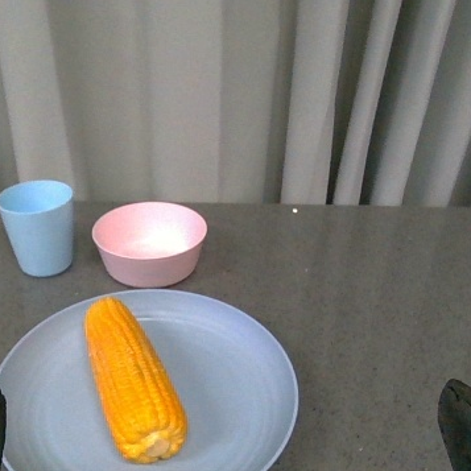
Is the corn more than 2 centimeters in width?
Yes.
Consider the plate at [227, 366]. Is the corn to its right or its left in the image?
left
